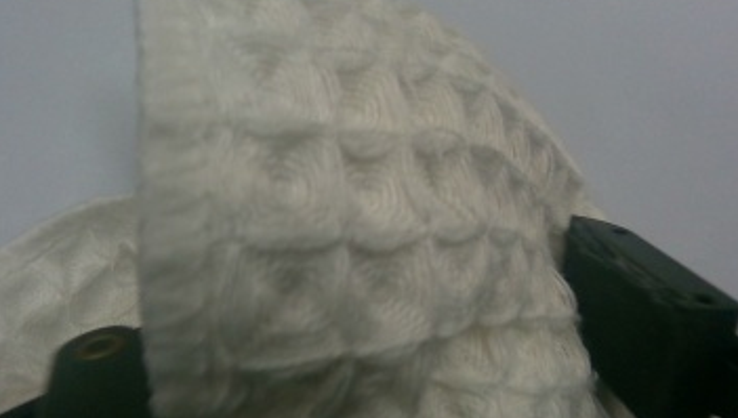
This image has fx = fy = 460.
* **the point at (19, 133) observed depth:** 0.131 m
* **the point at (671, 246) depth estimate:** 0.118 m
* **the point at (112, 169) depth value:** 0.126 m
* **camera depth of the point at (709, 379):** 0.067 m
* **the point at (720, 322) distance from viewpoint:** 0.065 m
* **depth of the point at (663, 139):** 0.133 m
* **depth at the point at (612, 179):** 0.127 m
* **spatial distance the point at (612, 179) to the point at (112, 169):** 0.138 m
